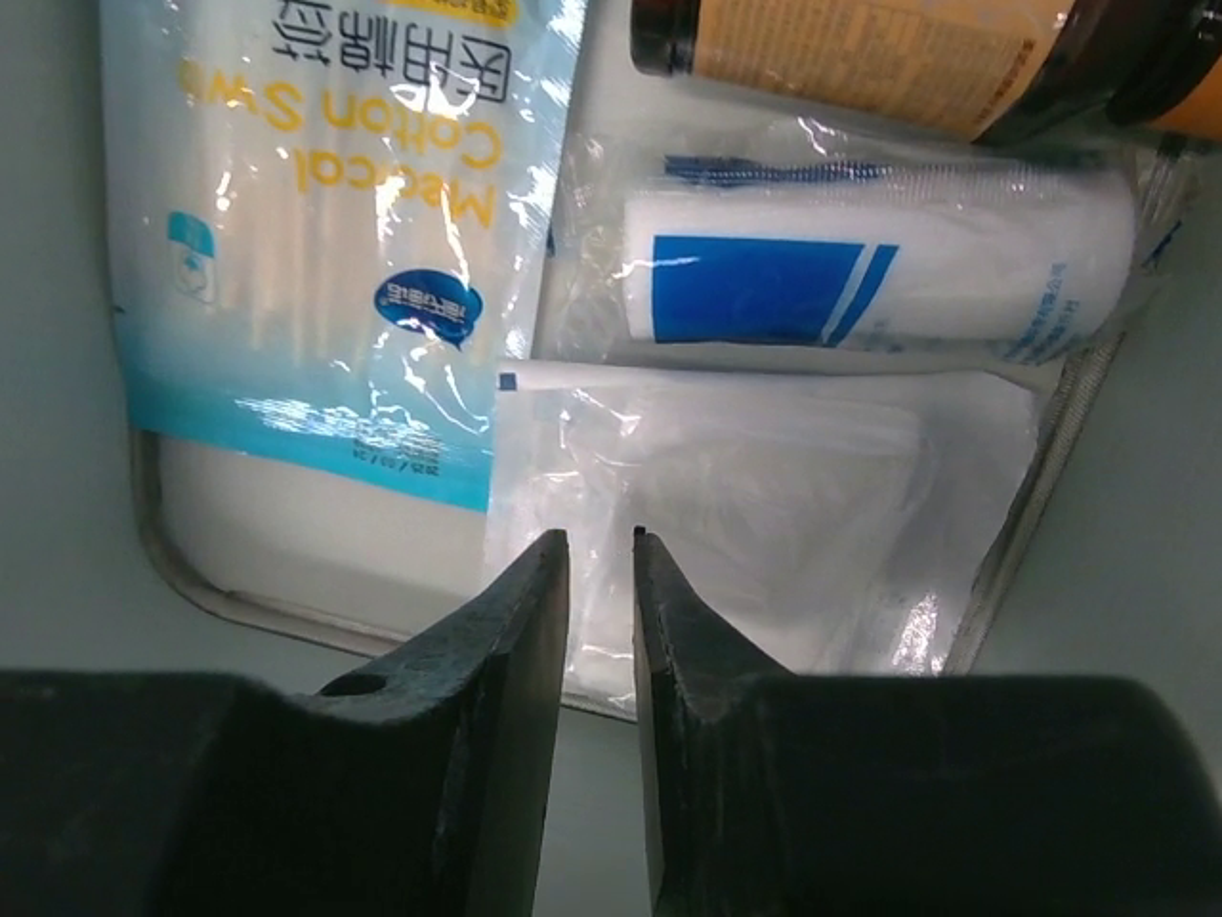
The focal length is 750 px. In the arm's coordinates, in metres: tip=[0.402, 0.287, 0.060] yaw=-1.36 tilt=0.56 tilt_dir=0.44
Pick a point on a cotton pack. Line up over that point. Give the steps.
Cotton pack: pixel (325, 230)
Spot straight below the gripper: (614, 512)
Gap right in the image ≈ -0.058 m
Gap up in the image ≈ 0.060 m
Image right, in the arm's axes = (cos(yaw), sin(yaw)) = (cos(-1.36), sin(-1.36)) = (0.209, -0.978)
Image up, in the arm's axes = (-sin(yaw), cos(yaw)) = (0.978, 0.209)
Move = gap right · image right + gap up · image up = -0.058 · (0.209, -0.978) + 0.060 · (0.978, 0.209) = (0.047, 0.069) m
New position = tip + move = (0.402, 0.287) + (0.047, 0.069) = (0.449, 0.356) m
Distance to move = √(0.047² + 0.069²) = 0.083 m
Lined up to begin with (within 0.02 m)? 0.083 ≥ 0.02, so no
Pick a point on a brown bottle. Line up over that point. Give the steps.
Brown bottle: pixel (860, 48)
Spot straight below the gripper: (614, 512)
Gap right in the image ≈ 0.041 m
Gap up in the image ≈ 0.086 m
Image right, in the arm's axes = (cos(yaw), sin(yaw)) = (cos(-1.36), sin(-1.36)) = (0.209, -0.978)
Image up, in the arm's axes = (-sin(yaw), cos(yaw)) = (0.978, 0.209)
Move = gap right · image right + gap up · image up = 0.041 · (0.209, -0.978) + 0.086 · (0.978, 0.209) = (0.093, -0.022) m
New position = tip + move = (0.402, 0.287) + (0.093, -0.022) = (0.495, 0.265) m
Distance to move = √(0.093² + (-0.022)²) = 0.096 m
Lined up to begin with (within 0.02 m)? 0.096 ≥ 0.02, so no
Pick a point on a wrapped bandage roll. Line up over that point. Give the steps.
Wrapped bandage roll: pixel (879, 268)
Spot straight below the gripper: (614, 512)
Gap right in the image ≈ 0.049 m
Gap up in the image ≈ 0.055 m
Image right, in the arm's axes = (cos(yaw), sin(yaw)) = (cos(-1.36), sin(-1.36)) = (0.209, -0.978)
Image up, in the arm's axes = (-sin(yaw), cos(yaw)) = (0.978, 0.209)
Move = gap right · image right + gap up · image up = 0.049 · (0.209, -0.978) + 0.055 · (0.978, 0.209) = (0.064, -0.036) m
New position = tip + move = (0.402, 0.287) + (0.064, -0.036) = (0.466, 0.251) m
Distance to move = √(0.064² + (-0.036)²) = 0.073 m
Lined up to begin with (within 0.02 m)? 0.073 ≥ 0.02, so no
